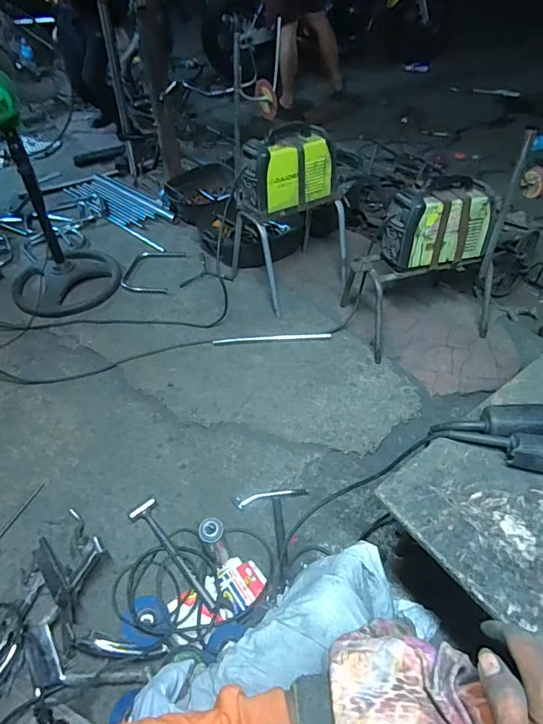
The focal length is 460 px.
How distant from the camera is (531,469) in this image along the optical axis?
2.518 feet

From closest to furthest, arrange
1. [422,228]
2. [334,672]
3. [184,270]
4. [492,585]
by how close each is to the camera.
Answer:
[334,672]
[492,585]
[422,228]
[184,270]

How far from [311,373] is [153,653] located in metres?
0.845

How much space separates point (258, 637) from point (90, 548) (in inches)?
25.06

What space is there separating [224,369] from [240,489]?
1.351ft

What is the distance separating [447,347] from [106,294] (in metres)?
1.268

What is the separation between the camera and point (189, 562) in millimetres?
1093

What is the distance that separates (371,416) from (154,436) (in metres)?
0.638

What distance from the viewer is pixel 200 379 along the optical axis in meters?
1.459

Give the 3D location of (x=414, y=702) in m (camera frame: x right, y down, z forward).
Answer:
(0.110, 0.264, 0.354)

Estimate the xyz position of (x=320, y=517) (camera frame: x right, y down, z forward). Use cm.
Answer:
(12.4, 39.3, 115.5)

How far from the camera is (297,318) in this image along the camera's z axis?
163.2 cm

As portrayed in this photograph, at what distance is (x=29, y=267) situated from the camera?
6.157 feet

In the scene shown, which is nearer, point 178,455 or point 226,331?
point 178,455

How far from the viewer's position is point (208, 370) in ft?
4.862

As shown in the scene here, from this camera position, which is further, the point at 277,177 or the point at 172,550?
the point at 277,177

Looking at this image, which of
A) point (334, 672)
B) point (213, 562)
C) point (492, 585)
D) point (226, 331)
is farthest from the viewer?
point (226, 331)

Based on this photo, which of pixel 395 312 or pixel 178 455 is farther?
pixel 395 312

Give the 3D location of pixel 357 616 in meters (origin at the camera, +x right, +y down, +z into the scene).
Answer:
(0.103, 0.306, 0.550)

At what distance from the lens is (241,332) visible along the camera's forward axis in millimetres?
1609

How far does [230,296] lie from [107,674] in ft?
3.945

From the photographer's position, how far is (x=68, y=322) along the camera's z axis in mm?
1699

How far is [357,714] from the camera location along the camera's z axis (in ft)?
1.150
